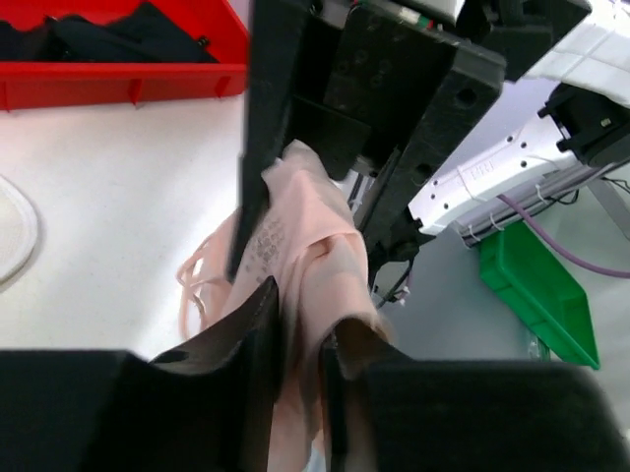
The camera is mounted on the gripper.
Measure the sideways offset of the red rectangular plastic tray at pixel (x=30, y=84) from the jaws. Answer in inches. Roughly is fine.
12in to the left
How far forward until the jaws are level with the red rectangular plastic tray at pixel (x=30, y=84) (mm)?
~305mm
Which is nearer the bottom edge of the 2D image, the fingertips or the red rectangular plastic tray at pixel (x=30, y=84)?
the fingertips
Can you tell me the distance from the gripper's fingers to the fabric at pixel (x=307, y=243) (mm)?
~26mm
